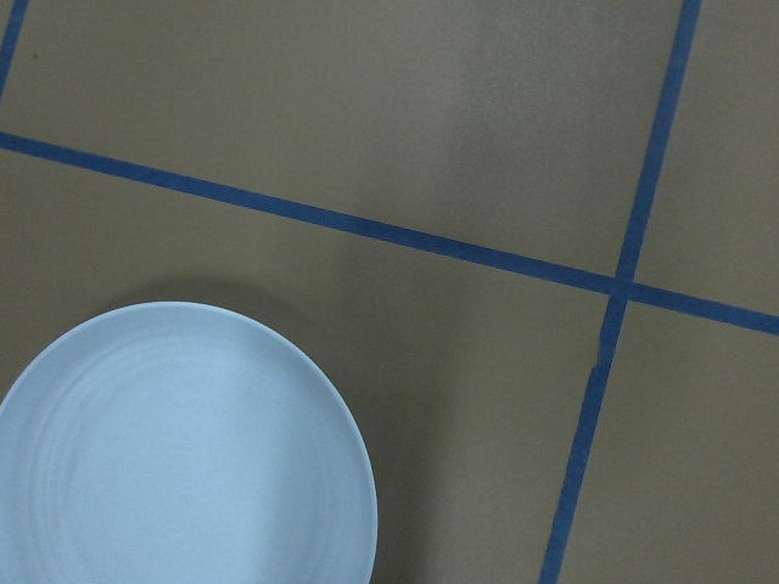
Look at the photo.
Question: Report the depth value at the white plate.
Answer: ~32.6 cm

